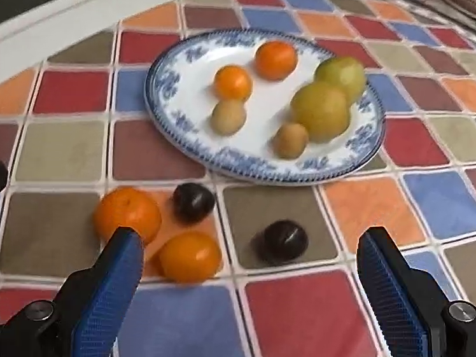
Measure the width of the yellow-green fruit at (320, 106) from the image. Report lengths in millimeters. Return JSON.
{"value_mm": 43}

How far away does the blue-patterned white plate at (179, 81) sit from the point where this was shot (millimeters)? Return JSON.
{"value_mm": 349}

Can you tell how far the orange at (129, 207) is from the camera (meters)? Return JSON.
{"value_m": 0.213}

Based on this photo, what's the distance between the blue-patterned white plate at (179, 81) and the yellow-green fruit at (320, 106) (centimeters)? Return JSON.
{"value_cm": 13.1}

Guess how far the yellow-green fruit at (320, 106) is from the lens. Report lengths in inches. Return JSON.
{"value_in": 11.8}

